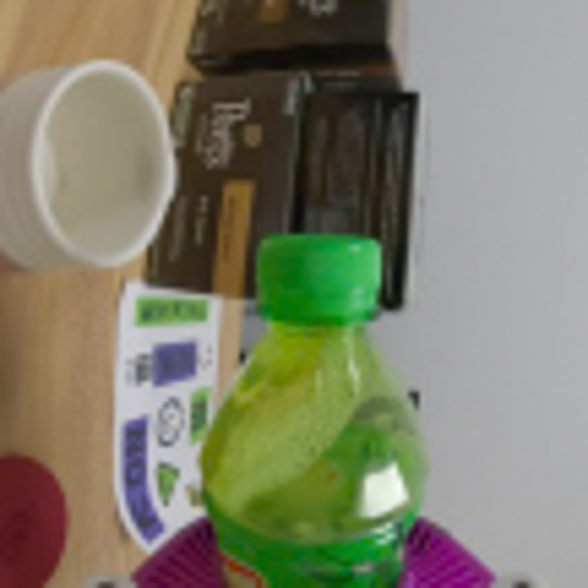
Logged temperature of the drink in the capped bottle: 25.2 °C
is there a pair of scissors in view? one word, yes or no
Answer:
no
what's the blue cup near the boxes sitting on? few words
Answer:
the cup is white, on a wooden surface
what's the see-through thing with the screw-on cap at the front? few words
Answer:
a green plastic bottle
Distance from the round dark-red lid near column 8, row 536 to the green bottle near column 313, row 530? Use meters.
Answer:
0.199 meters.
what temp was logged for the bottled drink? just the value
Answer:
25.2 °C
